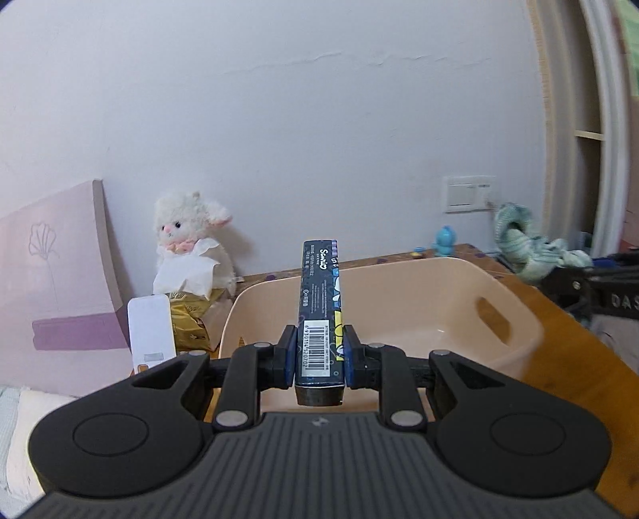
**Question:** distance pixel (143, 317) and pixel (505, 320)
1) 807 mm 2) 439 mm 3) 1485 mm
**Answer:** 2

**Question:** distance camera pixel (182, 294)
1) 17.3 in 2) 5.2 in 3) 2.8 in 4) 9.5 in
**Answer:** 1

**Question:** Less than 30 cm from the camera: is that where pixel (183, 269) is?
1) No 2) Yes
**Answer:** 1

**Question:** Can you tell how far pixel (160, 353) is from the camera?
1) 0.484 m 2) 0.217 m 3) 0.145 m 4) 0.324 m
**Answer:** 4

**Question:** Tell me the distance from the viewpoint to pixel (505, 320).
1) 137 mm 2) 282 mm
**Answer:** 2

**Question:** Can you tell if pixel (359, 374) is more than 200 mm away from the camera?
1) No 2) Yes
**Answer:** 1

